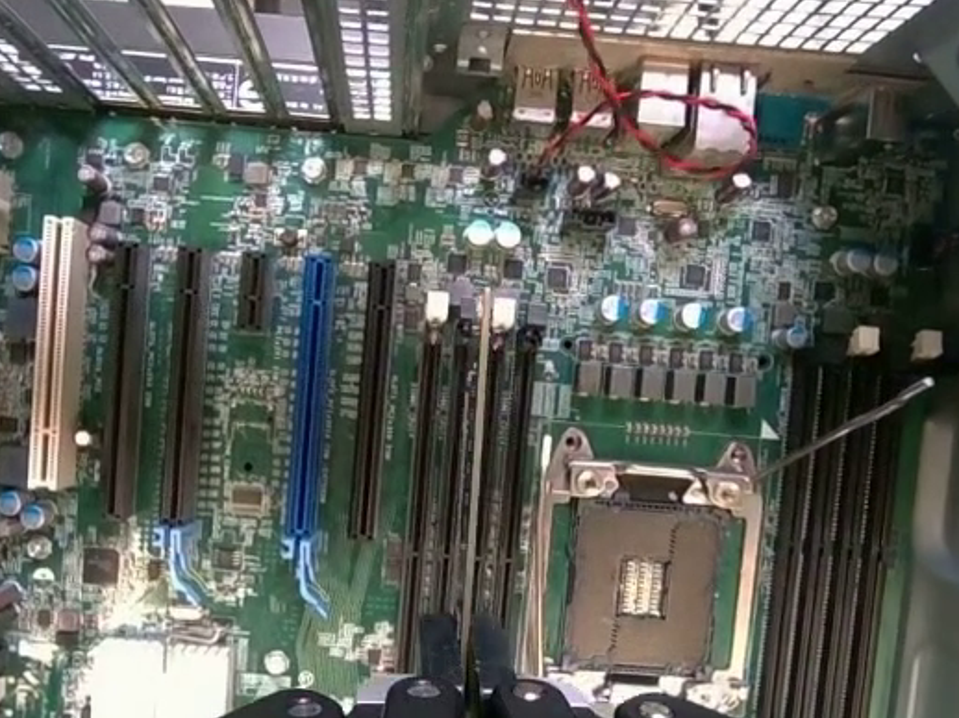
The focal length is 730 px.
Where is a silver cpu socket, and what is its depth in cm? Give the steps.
Location: (650, 578)
Endpoints: (633, 671), (652, 463)
Size in the image = √((652 − 633)² + (671 − 463)²) = 209 px
Physical size ≈ 7.1 cm
Distance = focal length × physical size / size in the image = 730 × 7.1 / 209 = 24.8 cm
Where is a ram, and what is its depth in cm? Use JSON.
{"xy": [478, 443], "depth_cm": 23.5}
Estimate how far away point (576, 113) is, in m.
0.222
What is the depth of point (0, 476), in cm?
23.4
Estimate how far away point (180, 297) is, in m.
0.228
